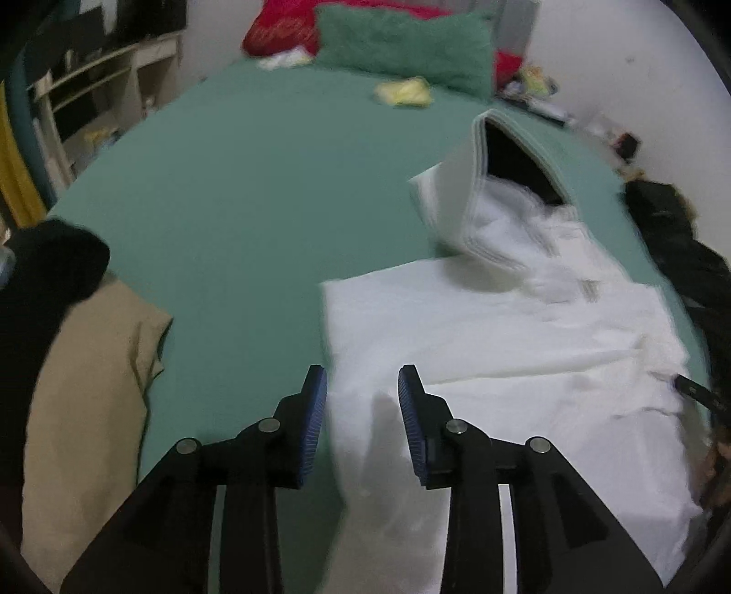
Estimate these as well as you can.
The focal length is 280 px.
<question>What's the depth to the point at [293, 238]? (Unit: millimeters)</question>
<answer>Around 210 millimeters</answer>
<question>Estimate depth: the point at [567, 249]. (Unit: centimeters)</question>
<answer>Around 24.1 centimeters</answer>
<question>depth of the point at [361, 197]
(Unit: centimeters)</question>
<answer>Around 25.2 centimeters</answer>
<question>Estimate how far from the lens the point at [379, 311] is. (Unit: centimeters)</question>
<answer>Around 17.4 centimeters</answer>
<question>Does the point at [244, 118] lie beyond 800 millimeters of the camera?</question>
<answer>Nope</answer>
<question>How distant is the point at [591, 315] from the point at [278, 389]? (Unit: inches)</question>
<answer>Around 10.6 inches</answer>
